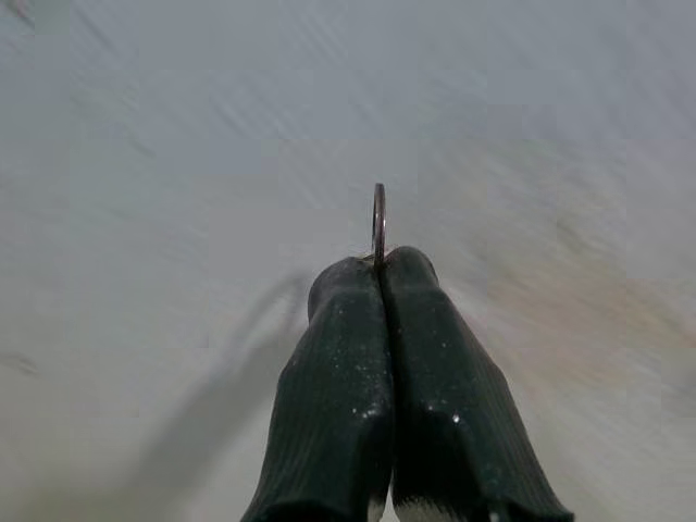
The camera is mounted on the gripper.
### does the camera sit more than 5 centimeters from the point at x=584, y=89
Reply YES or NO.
YES

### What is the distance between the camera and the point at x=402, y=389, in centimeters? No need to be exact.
About 6 centimeters

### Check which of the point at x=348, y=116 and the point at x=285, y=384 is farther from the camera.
The point at x=348, y=116

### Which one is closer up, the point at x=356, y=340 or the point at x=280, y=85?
The point at x=356, y=340

